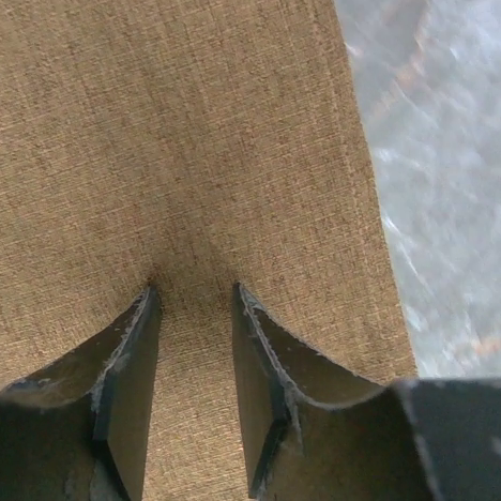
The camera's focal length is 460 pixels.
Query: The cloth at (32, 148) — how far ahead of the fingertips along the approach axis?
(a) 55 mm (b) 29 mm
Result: b
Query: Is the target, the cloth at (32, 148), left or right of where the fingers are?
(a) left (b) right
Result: a
